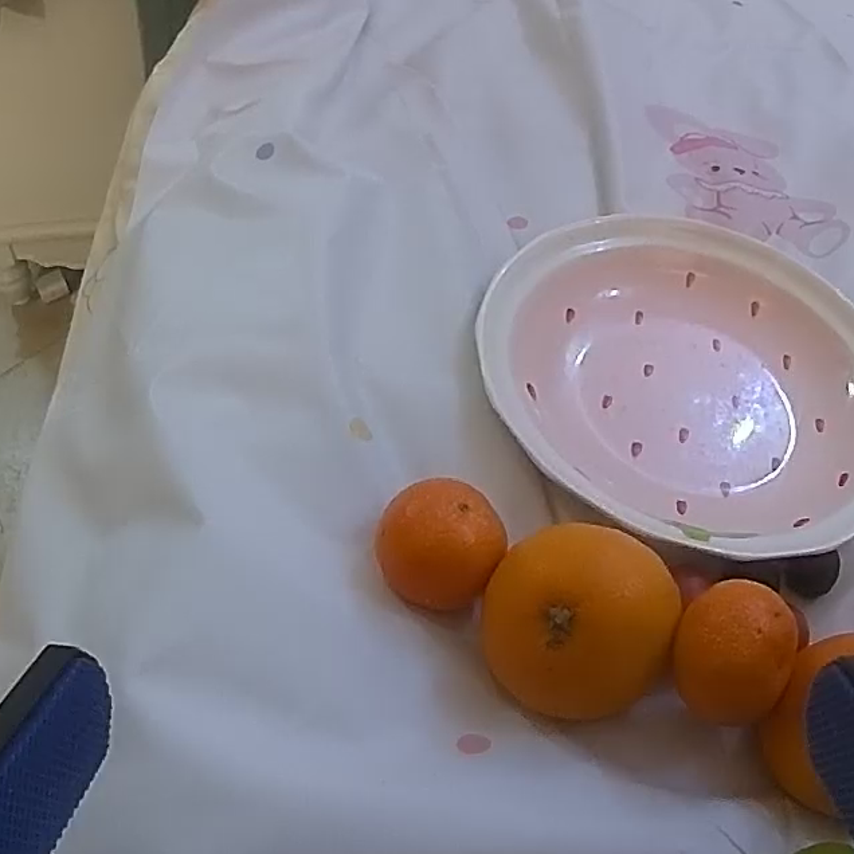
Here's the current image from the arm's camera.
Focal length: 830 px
Question: If the robot picked up the orange near (580, 604) and set it down at the plate near (685, 375), would the object move farther from the camera or closer to the camera?
Answer: Farther.

Question: Is the orange near (580, 604) less than 0.03 m in width? Return a boolean.
Answer: False

Question: Tell me whether the plate near (685, 375) needs to go down or up in the image to reach the orange near (580, 604).
Answer: Down.

